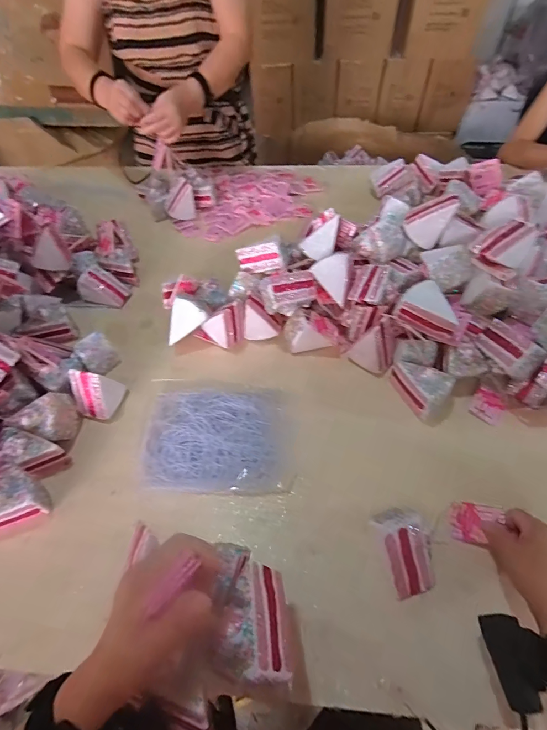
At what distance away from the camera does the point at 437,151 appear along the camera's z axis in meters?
1.611

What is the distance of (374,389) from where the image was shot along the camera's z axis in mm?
607

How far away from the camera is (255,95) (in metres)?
2.207

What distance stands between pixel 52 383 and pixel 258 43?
233.9 cm

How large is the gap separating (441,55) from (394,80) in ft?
0.836

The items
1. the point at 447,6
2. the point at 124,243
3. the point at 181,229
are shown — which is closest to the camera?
the point at 124,243

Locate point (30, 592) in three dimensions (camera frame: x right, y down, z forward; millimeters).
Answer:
(-315, 294, 473)

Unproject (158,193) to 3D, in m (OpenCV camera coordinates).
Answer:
(-0.294, -0.438, 0.933)

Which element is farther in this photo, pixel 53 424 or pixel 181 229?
pixel 181 229

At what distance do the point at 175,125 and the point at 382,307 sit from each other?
2.281 ft

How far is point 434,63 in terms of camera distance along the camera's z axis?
2.025 meters

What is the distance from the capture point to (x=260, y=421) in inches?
21.67

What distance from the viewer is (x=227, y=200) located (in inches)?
38.45

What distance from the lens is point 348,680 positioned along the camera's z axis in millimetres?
389

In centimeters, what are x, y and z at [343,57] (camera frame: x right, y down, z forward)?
(39.1, -172.1, 204.8)

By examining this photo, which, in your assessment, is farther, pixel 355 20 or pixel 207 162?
pixel 355 20

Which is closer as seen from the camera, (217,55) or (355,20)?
(217,55)

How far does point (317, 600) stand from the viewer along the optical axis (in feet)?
1.443

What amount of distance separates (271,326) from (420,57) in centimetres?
228.2

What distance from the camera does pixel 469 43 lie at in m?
2.000

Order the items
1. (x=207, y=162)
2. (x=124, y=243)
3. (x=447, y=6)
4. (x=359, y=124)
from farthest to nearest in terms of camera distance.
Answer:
(x=447, y=6) → (x=359, y=124) → (x=207, y=162) → (x=124, y=243)

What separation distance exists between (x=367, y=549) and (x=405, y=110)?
250.1 centimetres

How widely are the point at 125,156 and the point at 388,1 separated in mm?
1769
